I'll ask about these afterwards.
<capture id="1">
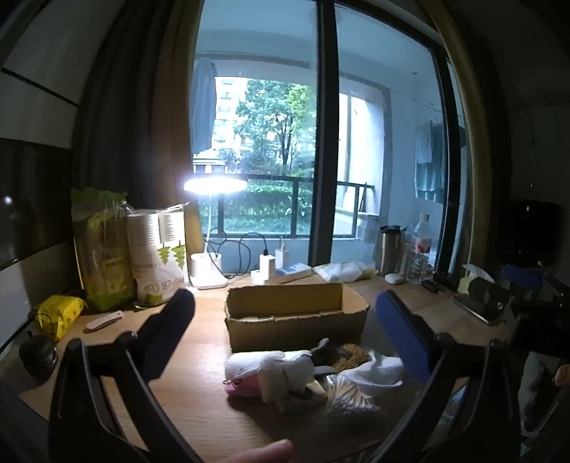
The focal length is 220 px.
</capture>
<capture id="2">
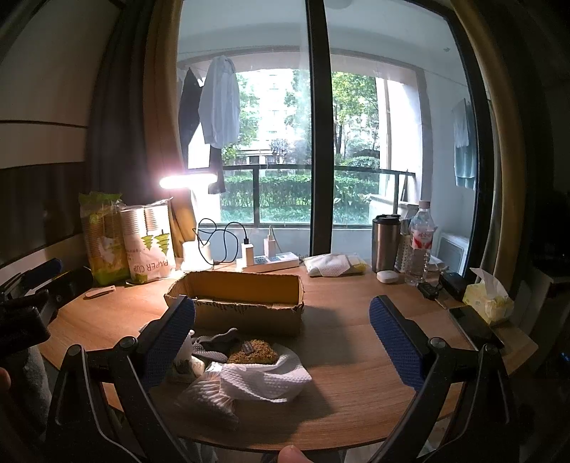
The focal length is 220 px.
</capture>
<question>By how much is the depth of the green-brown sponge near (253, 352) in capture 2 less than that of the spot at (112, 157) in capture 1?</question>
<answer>0.155 m</answer>
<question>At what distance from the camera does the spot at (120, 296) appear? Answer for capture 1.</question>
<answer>0.375 m</answer>
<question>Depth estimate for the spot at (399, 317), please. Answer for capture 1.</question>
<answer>0.086 m</answer>
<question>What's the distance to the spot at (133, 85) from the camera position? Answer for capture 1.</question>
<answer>0.410 m</answer>
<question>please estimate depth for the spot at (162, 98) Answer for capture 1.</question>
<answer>0.452 m</answer>
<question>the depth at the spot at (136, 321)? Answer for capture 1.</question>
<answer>0.347 m</answer>
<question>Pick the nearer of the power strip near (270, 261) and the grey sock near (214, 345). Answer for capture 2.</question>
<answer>The grey sock</answer>
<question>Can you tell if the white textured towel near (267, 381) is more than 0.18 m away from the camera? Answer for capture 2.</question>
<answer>Yes</answer>
